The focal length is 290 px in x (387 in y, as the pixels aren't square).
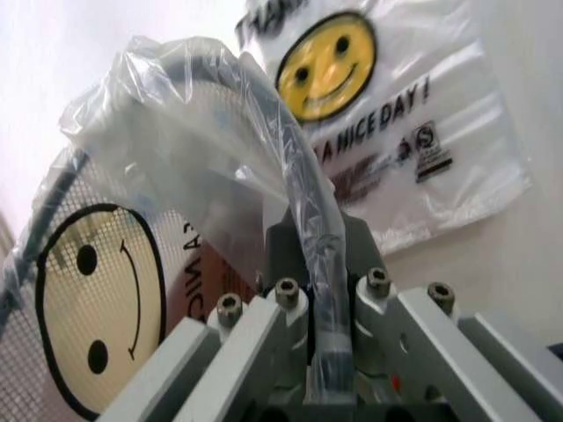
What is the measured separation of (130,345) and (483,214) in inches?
13.37

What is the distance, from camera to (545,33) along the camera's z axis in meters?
0.290

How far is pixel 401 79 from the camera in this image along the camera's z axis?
12.55 inches

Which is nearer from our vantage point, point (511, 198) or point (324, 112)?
point (511, 198)

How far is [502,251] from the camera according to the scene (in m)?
0.344

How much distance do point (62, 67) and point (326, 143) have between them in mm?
497

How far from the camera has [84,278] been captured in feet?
0.617

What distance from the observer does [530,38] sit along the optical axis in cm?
29.4

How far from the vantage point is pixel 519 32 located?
29.6cm

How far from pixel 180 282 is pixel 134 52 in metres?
0.130

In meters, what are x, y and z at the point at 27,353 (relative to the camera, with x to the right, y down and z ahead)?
(-0.153, 0.064, 0.171)

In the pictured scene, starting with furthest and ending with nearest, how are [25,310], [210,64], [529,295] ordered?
[529,295]
[25,310]
[210,64]

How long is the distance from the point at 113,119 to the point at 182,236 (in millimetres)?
83

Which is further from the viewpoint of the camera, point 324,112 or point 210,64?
point 324,112

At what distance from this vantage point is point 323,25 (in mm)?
345

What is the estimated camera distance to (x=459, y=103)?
293mm

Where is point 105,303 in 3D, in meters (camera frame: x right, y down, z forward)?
(-0.120, 0.047, 0.196)

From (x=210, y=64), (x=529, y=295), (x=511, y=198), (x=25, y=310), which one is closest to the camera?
(x=210, y=64)

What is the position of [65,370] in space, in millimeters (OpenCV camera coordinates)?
(-137, 75, 180)

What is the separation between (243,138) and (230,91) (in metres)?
0.017

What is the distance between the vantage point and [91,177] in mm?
181

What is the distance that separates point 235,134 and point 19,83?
2.187 ft

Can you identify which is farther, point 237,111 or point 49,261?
point 49,261
